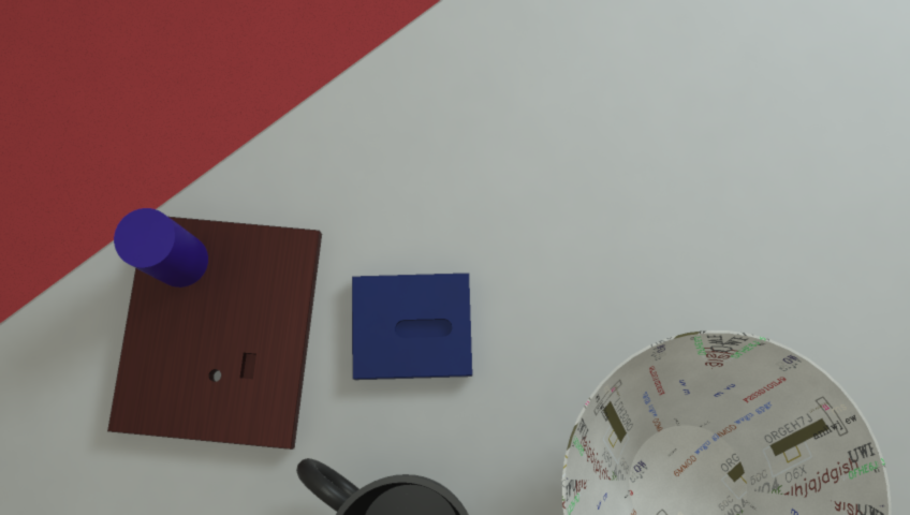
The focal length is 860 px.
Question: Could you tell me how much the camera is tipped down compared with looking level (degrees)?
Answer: 78

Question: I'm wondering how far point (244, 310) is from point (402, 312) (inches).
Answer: 4

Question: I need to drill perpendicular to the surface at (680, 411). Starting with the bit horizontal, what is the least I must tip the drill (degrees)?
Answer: 36

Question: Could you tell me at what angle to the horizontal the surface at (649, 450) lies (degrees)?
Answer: 0

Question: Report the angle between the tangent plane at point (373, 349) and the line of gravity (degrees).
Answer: 90

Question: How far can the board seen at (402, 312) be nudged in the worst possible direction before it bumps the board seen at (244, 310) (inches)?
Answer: 1

